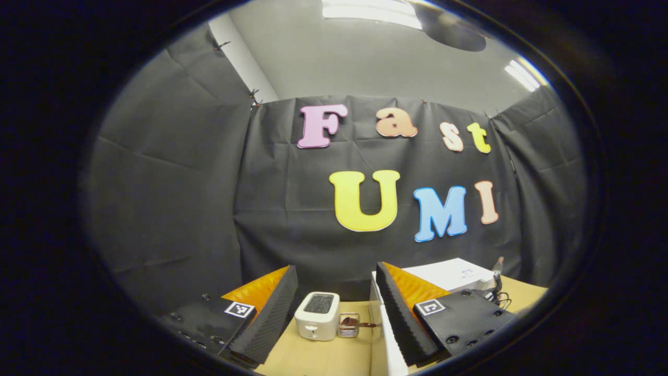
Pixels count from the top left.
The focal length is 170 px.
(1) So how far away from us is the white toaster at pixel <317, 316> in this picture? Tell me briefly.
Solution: The depth is 39.1 cm.
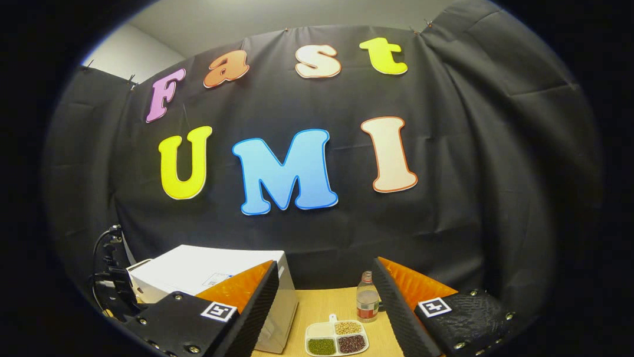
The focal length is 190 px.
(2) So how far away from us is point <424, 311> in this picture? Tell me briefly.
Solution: The depth is 5.5 cm.
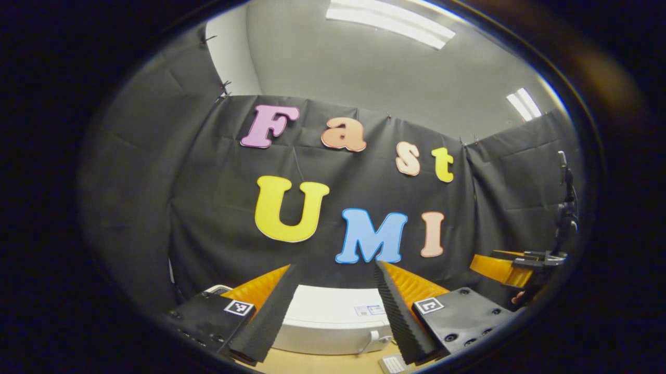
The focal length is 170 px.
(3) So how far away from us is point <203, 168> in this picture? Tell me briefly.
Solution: The depth is 69.5 cm.
